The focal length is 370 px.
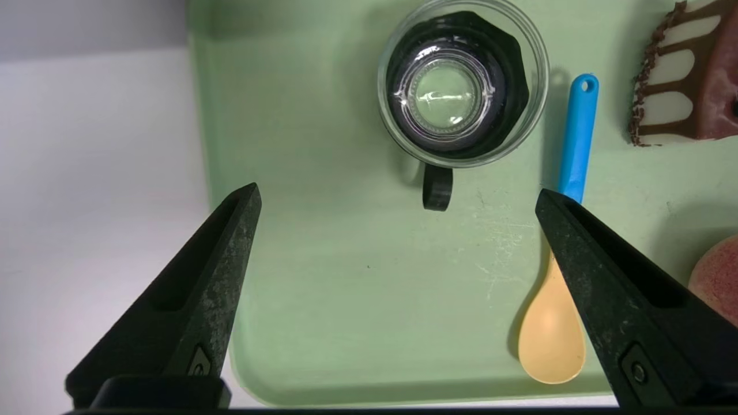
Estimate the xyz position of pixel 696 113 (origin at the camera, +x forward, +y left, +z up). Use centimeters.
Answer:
(17.3, -15.4, 4.5)

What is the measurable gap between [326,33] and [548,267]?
191 mm

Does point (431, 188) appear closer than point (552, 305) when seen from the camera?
Yes

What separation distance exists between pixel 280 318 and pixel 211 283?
6.48 inches

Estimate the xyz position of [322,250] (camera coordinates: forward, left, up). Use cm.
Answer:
(22.9, 2.8, -2.5)

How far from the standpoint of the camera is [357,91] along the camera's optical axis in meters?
0.214

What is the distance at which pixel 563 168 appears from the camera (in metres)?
0.205

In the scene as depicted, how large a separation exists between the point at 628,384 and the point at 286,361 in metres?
0.205

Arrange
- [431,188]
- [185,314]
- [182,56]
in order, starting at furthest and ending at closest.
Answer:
[182,56] > [431,188] > [185,314]

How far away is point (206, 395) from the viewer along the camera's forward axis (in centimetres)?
5.9

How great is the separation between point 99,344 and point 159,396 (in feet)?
0.062

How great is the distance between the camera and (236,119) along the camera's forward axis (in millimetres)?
218

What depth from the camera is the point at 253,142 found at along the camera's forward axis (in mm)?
220

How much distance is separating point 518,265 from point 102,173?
262 millimetres

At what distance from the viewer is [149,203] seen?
0.750 feet

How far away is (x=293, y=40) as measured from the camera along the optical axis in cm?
21.0

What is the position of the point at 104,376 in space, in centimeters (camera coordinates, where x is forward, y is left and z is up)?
(6.1, 4.4, -2.8)

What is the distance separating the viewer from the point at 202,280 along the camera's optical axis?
0.080 meters

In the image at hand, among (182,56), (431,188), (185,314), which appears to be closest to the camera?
(185,314)

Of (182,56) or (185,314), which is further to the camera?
(182,56)

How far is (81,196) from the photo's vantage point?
22.9 cm

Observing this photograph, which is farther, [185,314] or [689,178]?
[689,178]

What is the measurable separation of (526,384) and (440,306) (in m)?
0.077
